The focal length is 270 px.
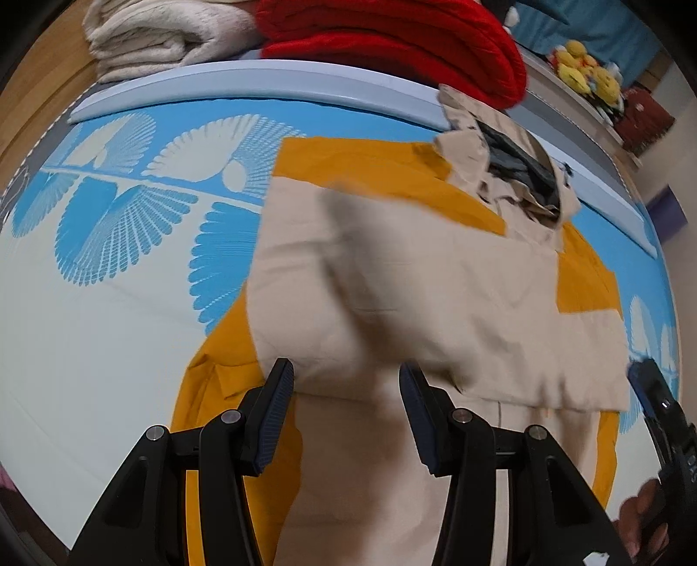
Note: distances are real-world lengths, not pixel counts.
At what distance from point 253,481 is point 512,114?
84.5 centimetres

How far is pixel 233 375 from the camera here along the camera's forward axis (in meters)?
0.188

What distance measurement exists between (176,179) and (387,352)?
31.4cm

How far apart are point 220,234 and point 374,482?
0.271m

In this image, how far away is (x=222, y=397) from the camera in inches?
7.31

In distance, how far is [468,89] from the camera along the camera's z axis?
38.2 centimetres

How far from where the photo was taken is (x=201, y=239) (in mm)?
241

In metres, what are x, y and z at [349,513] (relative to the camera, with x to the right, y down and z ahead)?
(0.002, 0.177, 0.166)

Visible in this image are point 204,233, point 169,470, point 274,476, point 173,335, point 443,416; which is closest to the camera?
point 169,470

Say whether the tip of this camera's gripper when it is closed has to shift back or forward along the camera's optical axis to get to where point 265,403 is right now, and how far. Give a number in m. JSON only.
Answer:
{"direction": "back", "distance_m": 0.044}

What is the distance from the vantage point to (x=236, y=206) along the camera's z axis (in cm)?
26.0

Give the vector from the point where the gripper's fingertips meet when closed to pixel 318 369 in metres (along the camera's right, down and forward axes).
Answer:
(-0.021, 0.022, 0.069)

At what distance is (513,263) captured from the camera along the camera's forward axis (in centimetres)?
25.5

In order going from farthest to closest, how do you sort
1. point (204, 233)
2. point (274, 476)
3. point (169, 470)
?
point (204, 233) → point (274, 476) → point (169, 470)

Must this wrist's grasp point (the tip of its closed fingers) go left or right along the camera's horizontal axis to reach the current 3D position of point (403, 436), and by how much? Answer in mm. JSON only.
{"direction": "right", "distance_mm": 47}

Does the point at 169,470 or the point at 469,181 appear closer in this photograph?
the point at 169,470

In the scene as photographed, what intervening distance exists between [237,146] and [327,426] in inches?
13.35

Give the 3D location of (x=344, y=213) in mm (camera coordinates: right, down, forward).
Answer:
(-2, -75, 235)

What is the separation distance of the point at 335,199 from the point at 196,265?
14.9cm

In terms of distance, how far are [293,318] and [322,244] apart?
67 mm

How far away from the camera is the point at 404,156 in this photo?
0.311 m

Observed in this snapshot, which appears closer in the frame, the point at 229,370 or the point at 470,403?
the point at 229,370

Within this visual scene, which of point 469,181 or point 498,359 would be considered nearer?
point 498,359

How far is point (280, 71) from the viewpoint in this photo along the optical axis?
0.332 m

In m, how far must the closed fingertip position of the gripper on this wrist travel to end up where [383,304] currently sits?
0.099

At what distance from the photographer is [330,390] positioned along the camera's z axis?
0.200 meters

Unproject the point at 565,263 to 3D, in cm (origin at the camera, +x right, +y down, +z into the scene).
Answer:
(29.0, -4.3, 26.8)
